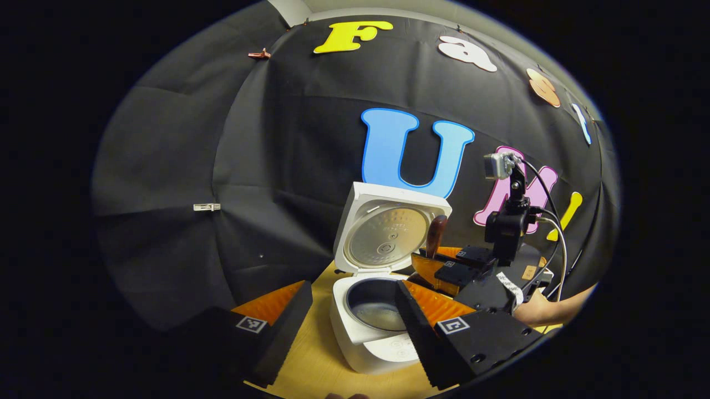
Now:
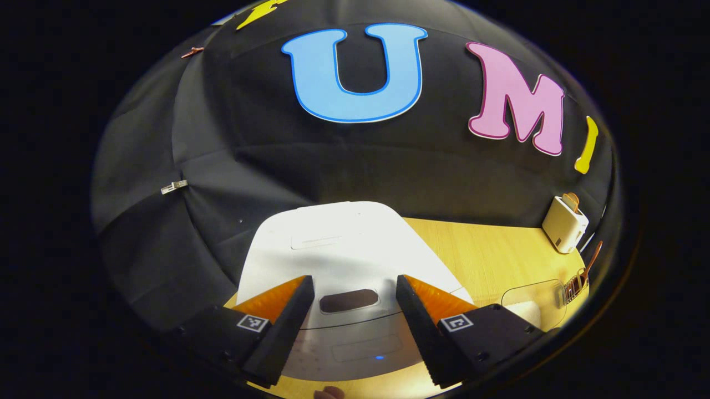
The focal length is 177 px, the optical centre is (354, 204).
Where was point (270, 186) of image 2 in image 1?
[301, 235]
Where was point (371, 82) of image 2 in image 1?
[421, 177]
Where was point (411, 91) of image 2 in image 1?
[444, 191]
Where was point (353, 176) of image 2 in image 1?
hidden
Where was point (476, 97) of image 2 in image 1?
[485, 196]
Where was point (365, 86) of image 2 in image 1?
[416, 179]
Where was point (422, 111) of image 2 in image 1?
hidden
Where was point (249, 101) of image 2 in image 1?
[312, 155]
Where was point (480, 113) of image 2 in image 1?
[484, 208]
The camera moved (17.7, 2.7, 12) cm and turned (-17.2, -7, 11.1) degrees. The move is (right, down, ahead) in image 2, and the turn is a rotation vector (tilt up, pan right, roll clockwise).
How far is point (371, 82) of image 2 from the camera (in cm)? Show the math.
In image 1: (421, 177)
Lens distortion: too large to triangulate
Depth ≈ 28.7 cm
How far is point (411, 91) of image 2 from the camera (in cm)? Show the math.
In image 1: (444, 191)
Lens distortion: too large to triangulate
Depth ≈ 27.9 cm
